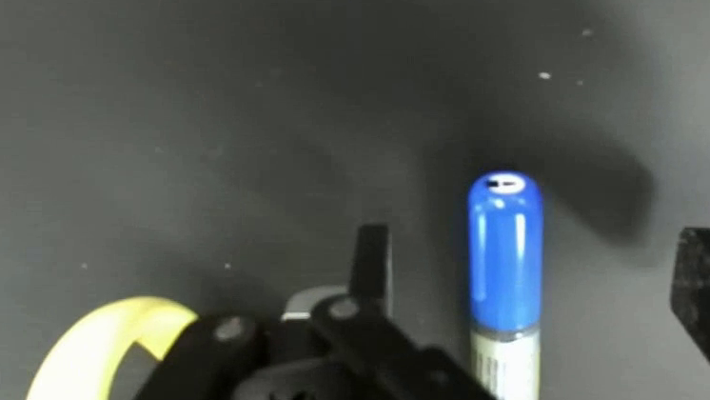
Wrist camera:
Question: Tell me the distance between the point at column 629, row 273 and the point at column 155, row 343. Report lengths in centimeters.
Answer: 11.9 centimeters

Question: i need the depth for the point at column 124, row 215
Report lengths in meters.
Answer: 0.185 meters

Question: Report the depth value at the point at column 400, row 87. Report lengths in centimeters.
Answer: 16.1 centimeters

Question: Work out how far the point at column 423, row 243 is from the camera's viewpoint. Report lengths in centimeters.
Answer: 18.1 centimeters

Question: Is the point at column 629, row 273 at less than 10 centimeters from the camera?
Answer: no

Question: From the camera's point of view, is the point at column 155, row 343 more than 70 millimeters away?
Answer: yes

